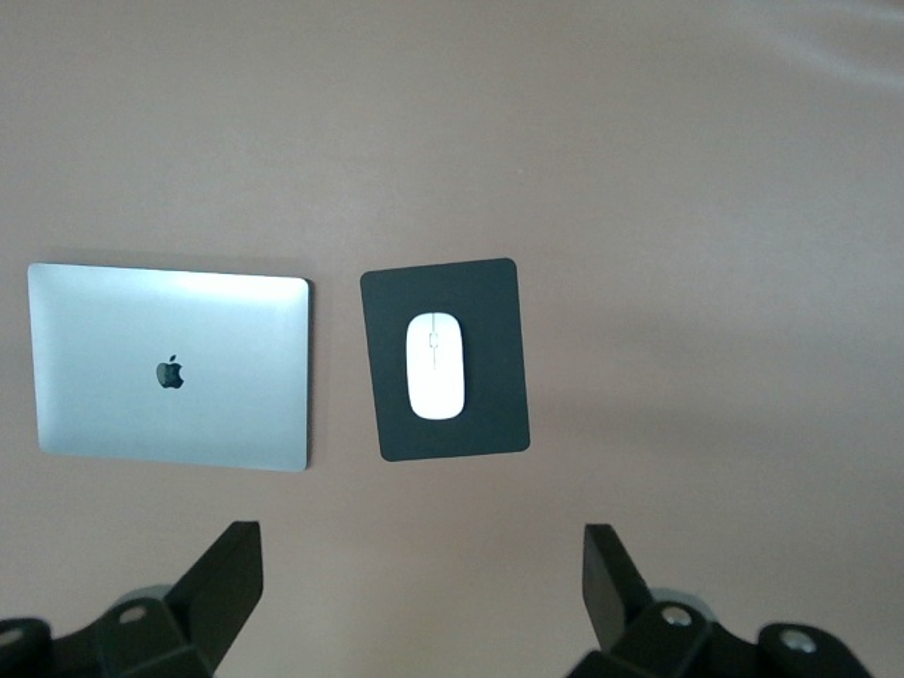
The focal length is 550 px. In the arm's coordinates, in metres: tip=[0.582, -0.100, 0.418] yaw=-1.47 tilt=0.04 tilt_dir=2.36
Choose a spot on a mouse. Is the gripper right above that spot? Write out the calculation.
Mouse: at (434, 352)
Going straight down, the gripper lands at: (459, 360)
Error right in the image ≈ -0.025 m
Error up in the image ≈ 0.009 m
Image right, in the arm's axes = (cos(yaw), sin(yaw)) = (cos(-1.47), sin(-1.47)) = (0.101, -0.995)
Image up, in the arm's axes = (-sin(yaw), cos(yaw)) = (0.995, 0.101)
Move = error right × image right + error up × image up = -0.025 × (0.101, -0.995) + 0.009 × (0.995, 0.101) = (0.006, 0.026) m
Target = tip + move = (0.582, -0.100) + (0.006, 0.026) = (0.588, -0.074) m
Length of the move = √(0.006² + 0.026²) = 0.027 m
Lined up (within 0.02 m)? 0.027 ≥ 0.02, so no
